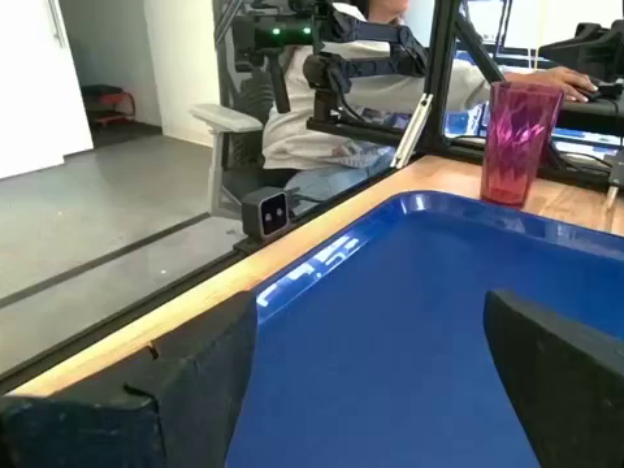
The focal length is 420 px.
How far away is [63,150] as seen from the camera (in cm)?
326.4

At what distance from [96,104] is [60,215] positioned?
1758 millimetres

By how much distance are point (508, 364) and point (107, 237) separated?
2487mm

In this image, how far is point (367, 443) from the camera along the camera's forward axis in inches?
10.23

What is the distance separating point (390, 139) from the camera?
0.82 m

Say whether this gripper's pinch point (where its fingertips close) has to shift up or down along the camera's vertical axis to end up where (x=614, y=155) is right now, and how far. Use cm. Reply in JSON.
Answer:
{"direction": "up", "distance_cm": 15.2}

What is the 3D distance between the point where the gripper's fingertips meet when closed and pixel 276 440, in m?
0.19

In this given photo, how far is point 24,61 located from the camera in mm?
2903

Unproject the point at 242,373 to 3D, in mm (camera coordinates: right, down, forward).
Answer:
(-15, 31, 94)

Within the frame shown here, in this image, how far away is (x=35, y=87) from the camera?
3001 millimetres

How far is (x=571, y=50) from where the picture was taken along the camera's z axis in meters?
0.51

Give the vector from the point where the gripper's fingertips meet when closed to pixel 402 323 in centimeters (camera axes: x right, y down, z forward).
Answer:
(6.3, 5.9, 25.6)

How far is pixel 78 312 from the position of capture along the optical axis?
68.09 inches

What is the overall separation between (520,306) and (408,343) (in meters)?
0.26

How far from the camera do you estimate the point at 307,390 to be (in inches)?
11.74

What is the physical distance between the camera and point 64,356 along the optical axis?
1.078ft

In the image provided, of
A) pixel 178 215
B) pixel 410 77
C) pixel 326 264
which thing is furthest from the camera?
pixel 178 215

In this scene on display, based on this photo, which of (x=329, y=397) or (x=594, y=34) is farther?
(x=594, y=34)

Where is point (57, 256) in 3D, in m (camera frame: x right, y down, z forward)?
(-1.238, 0.111, 2.114)

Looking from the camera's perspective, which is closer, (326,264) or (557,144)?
(326,264)

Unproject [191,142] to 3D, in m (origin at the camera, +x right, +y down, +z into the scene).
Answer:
(-1.068, -0.819, 3.831)

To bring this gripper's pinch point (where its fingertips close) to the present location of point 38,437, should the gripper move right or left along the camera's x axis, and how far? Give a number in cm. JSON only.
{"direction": "left", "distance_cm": 4.1}

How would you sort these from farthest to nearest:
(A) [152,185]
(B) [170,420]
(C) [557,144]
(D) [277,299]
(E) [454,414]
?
1. (A) [152,185]
2. (C) [557,144]
3. (D) [277,299]
4. (E) [454,414]
5. (B) [170,420]

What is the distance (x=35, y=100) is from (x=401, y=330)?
3481mm

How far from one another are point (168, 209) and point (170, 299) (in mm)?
2344

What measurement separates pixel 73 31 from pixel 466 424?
4656mm
